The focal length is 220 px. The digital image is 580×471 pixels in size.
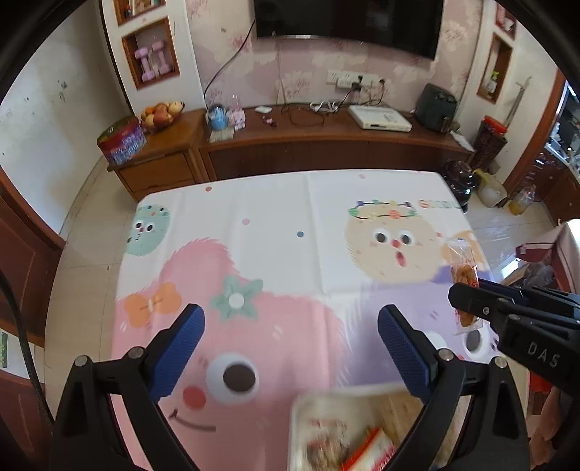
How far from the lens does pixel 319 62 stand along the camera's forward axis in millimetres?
950

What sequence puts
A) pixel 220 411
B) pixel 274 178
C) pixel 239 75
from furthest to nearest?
pixel 239 75 → pixel 274 178 → pixel 220 411

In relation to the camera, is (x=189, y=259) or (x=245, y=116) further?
(x=245, y=116)

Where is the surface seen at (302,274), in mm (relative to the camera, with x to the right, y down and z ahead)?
(19, 39, 304)

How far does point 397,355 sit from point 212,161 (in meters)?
1.206

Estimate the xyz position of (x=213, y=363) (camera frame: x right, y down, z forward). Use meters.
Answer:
(-0.095, 0.150, 0.243)

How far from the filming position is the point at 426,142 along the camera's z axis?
102.1 cm

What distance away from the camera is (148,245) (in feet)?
1.101

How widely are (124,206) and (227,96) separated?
3.492ft

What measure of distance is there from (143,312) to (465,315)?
1.267 feet

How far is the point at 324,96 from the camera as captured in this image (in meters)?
1.157

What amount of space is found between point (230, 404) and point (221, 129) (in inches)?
47.29

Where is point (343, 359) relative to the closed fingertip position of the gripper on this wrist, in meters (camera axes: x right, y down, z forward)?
(0.068, 0.106, 0.113)

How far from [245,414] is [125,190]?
6.071 feet

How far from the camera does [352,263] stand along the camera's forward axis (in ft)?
1.015

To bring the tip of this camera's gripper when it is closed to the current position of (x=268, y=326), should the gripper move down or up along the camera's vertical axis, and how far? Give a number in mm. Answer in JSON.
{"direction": "down", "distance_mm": 68}

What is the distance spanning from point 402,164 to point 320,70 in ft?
2.506

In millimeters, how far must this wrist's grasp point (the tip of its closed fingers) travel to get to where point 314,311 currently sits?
158

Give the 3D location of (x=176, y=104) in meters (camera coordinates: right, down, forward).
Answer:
(-0.575, -0.725, 0.868)

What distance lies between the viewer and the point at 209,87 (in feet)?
3.338

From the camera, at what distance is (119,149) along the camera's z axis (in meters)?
0.725

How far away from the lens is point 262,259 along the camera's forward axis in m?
0.317

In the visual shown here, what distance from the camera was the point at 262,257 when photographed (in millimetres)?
319

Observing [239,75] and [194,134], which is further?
[239,75]

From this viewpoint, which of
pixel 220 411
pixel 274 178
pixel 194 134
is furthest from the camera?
pixel 194 134

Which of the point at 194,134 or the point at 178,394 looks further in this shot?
the point at 194,134

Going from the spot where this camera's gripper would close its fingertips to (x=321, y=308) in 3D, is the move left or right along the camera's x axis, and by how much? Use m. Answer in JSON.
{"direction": "right", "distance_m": 0.043}
